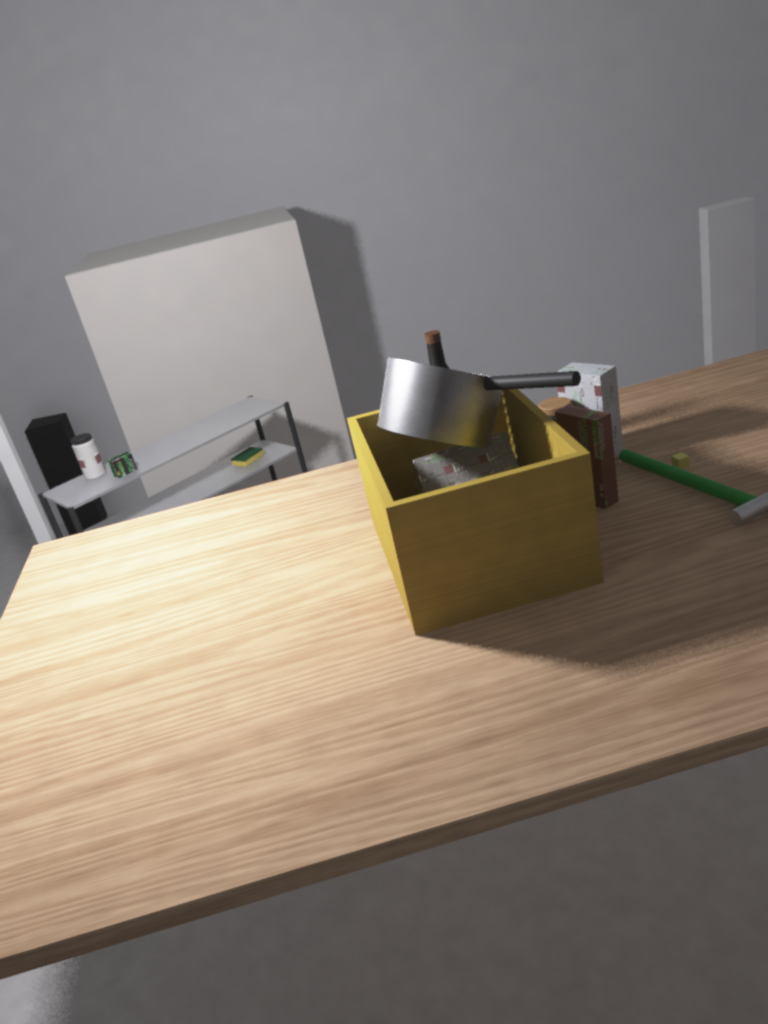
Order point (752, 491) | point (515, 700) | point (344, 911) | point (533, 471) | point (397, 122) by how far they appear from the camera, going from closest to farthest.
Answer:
1. point (515, 700)
2. point (533, 471)
3. point (752, 491)
4. point (344, 911)
5. point (397, 122)

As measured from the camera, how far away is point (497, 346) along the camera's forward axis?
3.964 metres

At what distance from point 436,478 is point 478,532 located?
0.258 meters

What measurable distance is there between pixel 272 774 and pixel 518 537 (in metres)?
0.476

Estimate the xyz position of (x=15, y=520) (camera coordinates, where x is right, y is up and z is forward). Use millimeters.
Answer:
(-1973, -46, 4440)

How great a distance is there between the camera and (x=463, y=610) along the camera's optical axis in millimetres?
1246

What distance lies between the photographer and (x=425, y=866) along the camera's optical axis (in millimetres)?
2021

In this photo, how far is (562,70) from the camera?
3429mm

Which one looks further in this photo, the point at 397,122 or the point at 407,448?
the point at 397,122

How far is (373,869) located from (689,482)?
123.9cm

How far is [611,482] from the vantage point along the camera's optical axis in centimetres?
145.4

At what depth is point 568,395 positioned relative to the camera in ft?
5.290

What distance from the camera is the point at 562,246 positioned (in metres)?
3.749

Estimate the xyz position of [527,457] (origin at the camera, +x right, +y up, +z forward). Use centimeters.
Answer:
(25.3, 9.6, 146.4)

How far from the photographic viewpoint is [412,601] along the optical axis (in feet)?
4.013

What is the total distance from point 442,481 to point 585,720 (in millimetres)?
534

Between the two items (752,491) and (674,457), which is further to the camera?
(674,457)

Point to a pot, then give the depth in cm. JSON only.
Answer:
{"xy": [452, 400], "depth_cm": 130.7}
